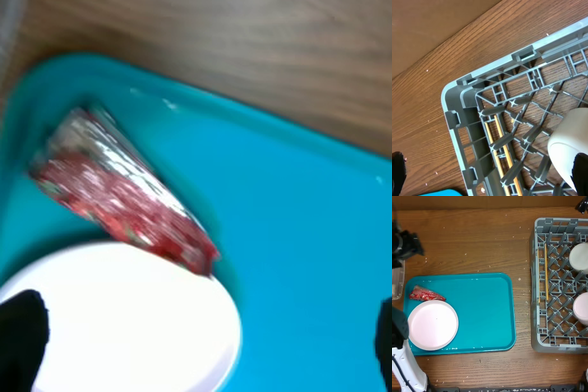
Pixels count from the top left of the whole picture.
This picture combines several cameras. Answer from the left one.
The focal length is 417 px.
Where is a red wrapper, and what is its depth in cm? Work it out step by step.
Position in the image: (124, 205)
Edges: (53, 134), (212, 262)
Apparent size = √((212 − 53)² + (262 − 134)²) = 204 px
Physical size ≈ 13.2 cm
Distance = focal length × physical size ÷ apparent size = 417 × 13.2 ÷ 204 = 27.0 cm
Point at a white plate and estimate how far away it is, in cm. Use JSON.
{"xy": [124, 319], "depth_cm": 31.2}
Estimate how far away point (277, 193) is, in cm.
30.2
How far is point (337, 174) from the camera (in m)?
0.31
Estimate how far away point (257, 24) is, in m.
0.26
